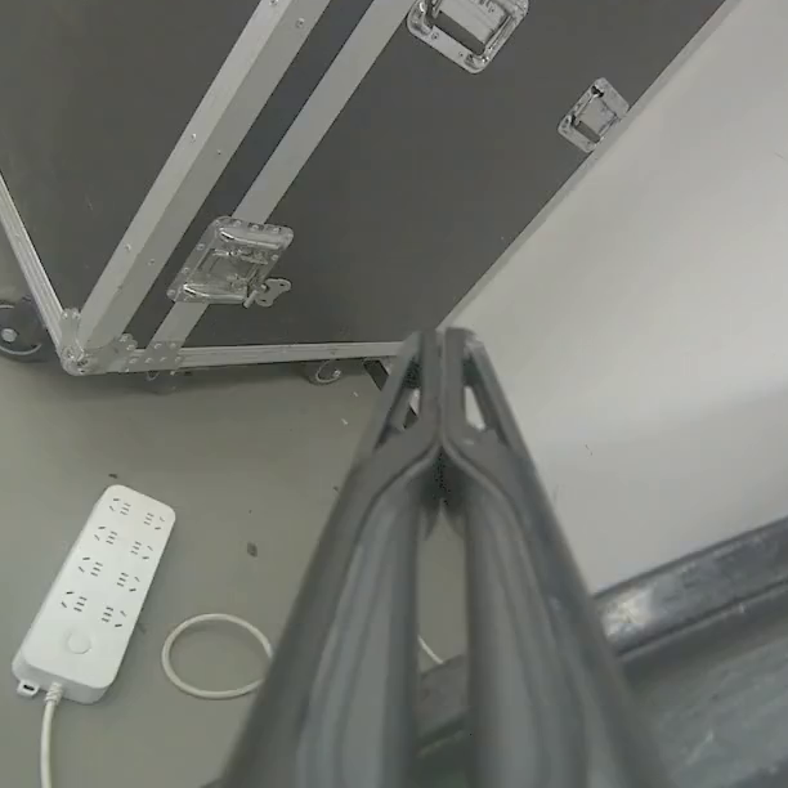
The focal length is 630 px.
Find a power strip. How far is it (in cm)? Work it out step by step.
Location: (95, 587)
Opposite edges: (48, 698), (149, 498)
Size in the image = sqrt((149 - 48)**2 + (698 - 498)**2) = 224 px
Physical size ~ 26.3 cm
Distance from the camera = focal length * physical size / size in the image = 630 * 26.3 / 224 = 74.0 cm
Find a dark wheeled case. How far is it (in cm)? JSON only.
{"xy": [272, 80], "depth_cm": 67.0}
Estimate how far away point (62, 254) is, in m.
0.833
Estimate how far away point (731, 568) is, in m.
0.135
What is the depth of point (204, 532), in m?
0.878
